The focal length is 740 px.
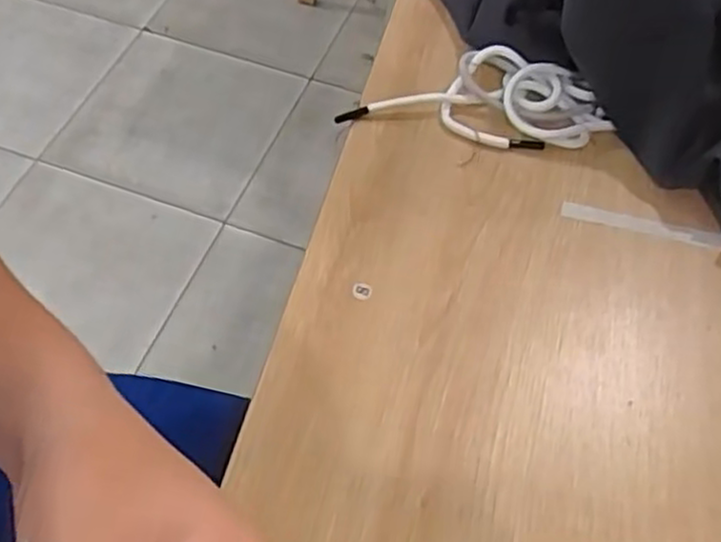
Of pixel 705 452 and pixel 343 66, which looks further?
pixel 343 66

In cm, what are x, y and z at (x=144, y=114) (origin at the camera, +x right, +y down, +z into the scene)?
(-43.7, -31.6, 150.6)

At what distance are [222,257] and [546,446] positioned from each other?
1.072 metres

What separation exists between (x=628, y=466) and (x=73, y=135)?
4.277ft

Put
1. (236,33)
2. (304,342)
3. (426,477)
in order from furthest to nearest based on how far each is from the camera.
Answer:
(236,33) > (304,342) > (426,477)

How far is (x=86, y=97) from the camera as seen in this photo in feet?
5.023

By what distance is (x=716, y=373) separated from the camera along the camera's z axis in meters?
0.402

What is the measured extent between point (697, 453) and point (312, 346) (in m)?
0.206

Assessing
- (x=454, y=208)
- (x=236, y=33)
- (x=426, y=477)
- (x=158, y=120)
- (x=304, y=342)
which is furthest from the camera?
(x=236, y=33)

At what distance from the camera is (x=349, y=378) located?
401 millimetres

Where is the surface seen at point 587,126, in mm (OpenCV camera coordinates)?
(149, -95, 487)

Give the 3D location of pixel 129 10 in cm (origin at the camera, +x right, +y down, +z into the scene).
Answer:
(-55.0, -61.8, 177.0)

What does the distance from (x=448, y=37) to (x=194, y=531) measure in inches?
17.13

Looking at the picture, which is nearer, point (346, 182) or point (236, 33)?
point (346, 182)

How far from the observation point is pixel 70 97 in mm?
1556

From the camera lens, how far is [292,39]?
5.617 feet

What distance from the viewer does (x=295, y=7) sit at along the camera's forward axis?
5.828 ft

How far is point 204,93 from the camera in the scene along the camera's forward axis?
5.116 feet

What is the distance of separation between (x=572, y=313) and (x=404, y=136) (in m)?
0.161

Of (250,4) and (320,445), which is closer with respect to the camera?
(320,445)

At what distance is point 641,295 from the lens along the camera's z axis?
1.413 ft

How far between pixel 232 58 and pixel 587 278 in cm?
133.8

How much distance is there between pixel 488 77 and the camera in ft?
1.680
